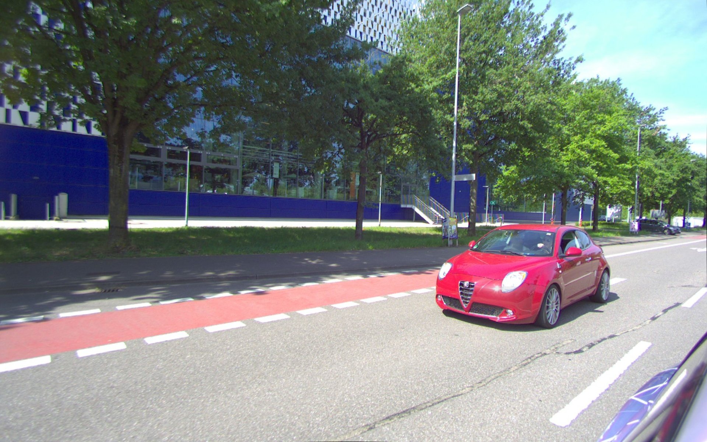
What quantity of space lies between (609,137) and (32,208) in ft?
142

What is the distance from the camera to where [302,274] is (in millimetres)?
9416

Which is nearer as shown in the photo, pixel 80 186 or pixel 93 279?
pixel 93 279

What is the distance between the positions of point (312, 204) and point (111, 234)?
2189 centimetres

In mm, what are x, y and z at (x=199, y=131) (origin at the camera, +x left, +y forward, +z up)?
(4874, 11928, 2683)

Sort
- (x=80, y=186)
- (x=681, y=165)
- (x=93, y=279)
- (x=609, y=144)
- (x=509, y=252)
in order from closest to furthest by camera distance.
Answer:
(x=509, y=252)
(x=93, y=279)
(x=80, y=186)
(x=609, y=144)
(x=681, y=165)

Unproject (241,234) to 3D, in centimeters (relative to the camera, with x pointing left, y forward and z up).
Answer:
(506, 1722, -79)

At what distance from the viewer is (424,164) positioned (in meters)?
17.6

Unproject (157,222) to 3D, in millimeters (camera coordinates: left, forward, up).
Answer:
(11034, 21084, -298)

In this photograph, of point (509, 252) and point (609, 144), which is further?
point (609, 144)

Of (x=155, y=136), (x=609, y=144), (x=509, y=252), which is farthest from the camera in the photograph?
(x=609, y=144)

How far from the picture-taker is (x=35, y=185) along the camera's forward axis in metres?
20.7

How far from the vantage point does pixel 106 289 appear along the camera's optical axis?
24.2 feet

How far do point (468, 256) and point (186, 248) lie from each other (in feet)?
32.2

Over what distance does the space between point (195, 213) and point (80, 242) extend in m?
13.4

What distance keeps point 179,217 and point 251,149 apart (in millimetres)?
15242

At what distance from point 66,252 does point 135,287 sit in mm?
5016

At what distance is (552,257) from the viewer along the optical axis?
5.46m

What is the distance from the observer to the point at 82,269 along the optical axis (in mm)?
8581

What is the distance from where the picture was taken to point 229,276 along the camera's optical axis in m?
8.62

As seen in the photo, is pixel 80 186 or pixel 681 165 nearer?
pixel 80 186

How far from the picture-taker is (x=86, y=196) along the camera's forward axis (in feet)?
72.8

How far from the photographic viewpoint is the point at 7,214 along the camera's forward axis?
65.6ft
